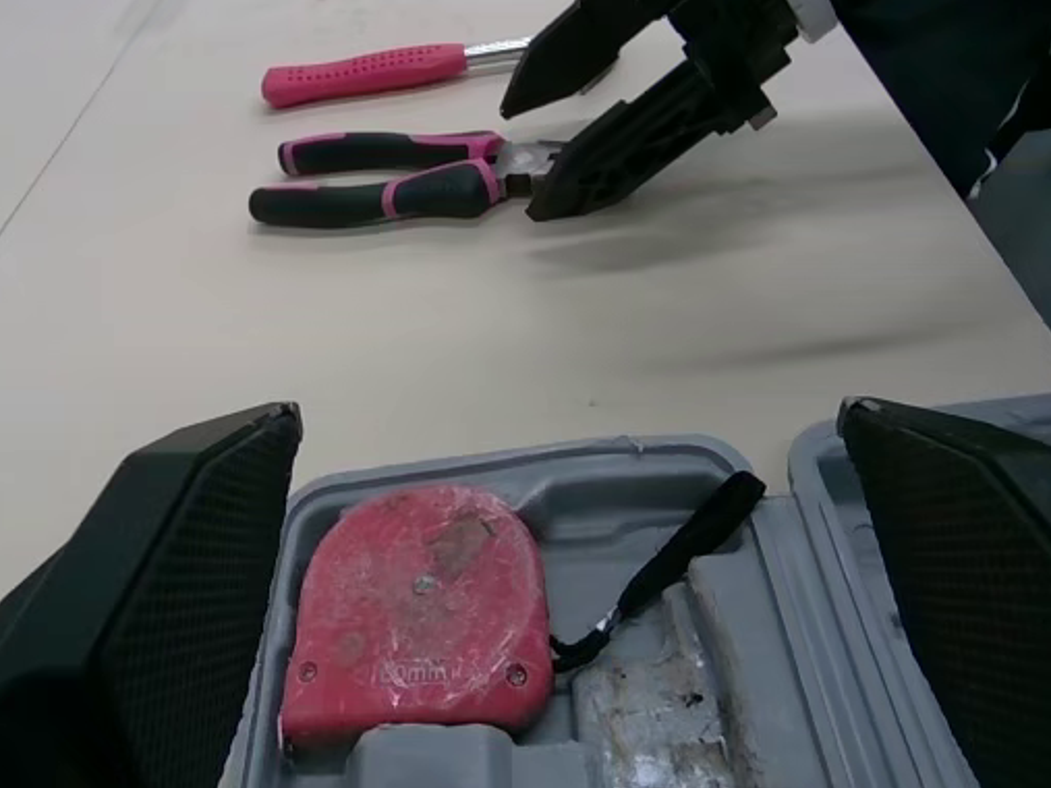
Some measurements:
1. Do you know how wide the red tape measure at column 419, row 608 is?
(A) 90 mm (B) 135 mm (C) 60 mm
C
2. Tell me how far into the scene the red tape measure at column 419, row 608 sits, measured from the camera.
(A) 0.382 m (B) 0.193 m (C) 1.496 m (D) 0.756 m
B
